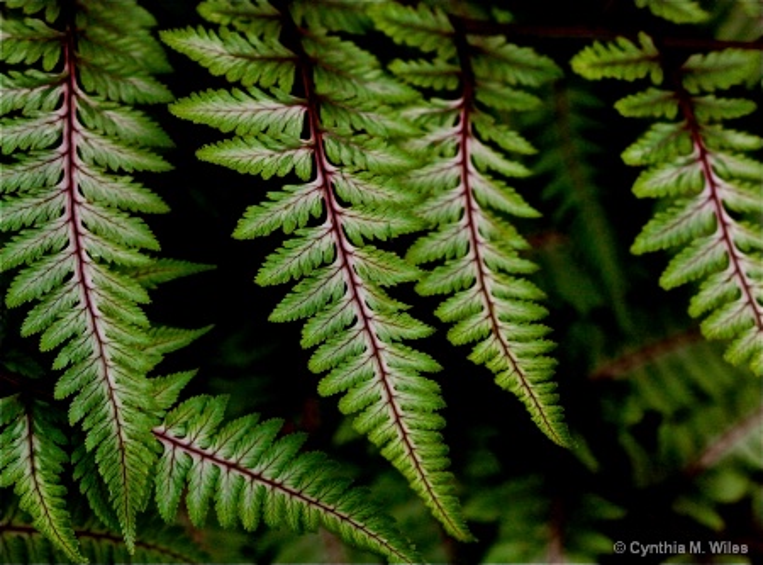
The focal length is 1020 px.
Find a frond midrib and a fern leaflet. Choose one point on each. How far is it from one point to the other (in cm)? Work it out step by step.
Frond midrib: pixel (360, 289), depth ~ 18.3 cm
Fern leaflet: pixel (263, 479), depth ~ 18.4 cm
Offset across the image ~ 3.9 cm
Depth offset = 18.4 - 18.3 = 0.1 cm
Distance = sqrt(offset across the image**2 + depth offset**2) = sqrt(3.9**2 + 0.1**2) = 3.9 cm
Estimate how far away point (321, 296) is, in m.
0.182
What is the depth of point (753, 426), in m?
0.256
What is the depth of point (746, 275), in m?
0.196
